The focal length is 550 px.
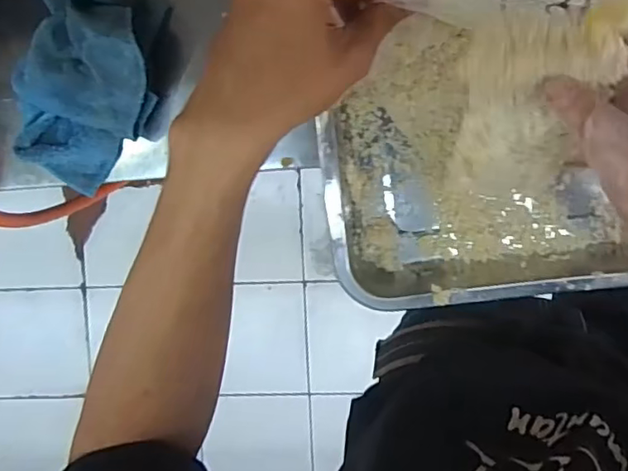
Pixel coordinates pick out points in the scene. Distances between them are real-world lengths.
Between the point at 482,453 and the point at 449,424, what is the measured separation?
0.03 meters

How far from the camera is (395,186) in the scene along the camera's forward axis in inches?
17.53

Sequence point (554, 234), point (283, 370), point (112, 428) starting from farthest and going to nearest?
point (283, 370)
point (554, 234)
point (112, 428)

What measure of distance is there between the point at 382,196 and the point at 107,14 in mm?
319

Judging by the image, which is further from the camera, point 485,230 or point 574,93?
point 485,230

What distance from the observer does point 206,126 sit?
0.28m

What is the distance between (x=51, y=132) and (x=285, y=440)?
112.4 centimetres

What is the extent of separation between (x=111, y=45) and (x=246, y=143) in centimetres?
34.2

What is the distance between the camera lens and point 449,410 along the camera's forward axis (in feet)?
1.36

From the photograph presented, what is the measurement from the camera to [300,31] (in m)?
0.26

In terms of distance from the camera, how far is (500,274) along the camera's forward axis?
440 mm

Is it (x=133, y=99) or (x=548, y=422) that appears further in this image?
(x=133, y=99)

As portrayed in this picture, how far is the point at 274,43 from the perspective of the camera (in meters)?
0.26

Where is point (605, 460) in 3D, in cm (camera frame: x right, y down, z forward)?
(18.3, 13.7, 35.2)

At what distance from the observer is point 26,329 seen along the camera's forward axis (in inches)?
75.68

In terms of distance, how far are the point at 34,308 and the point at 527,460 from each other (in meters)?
1.87

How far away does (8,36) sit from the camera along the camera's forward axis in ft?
2.34

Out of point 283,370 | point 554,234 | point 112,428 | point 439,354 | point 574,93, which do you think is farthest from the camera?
point 283,370

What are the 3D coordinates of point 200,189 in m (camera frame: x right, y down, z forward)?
(-0.059, -0.026, 0.299)

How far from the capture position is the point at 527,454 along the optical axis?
1.232 ft

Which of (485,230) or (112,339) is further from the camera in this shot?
(485,230)

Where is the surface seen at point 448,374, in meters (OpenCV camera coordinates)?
(0.110, 0.108, 0.454)

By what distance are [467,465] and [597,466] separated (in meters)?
0.08
